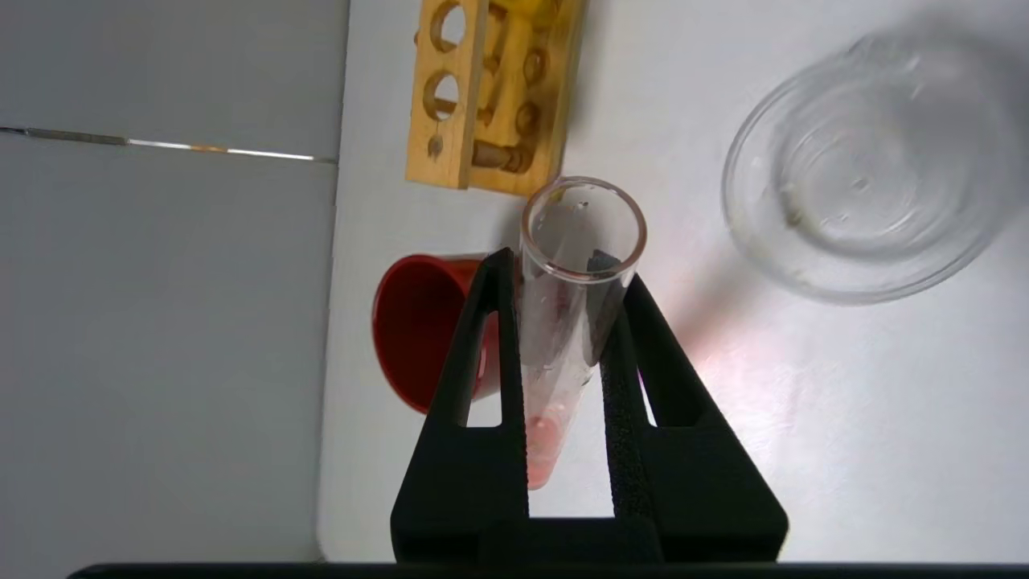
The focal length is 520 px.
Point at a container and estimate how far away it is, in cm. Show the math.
Pixel: (865, 172)
Edges: (822, 58), (943, 279)
Size in the image = sqrt((943 - 822)^2 + (279 - 58)^2) = 252 px
Physical size ≈ 10.4 cm
Depth = focal length * physical size / size in the image = 520 * 10.4 / 252 = 21.5 cm
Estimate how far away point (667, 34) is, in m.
0.262
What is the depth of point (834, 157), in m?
0.222
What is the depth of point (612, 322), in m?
0.109
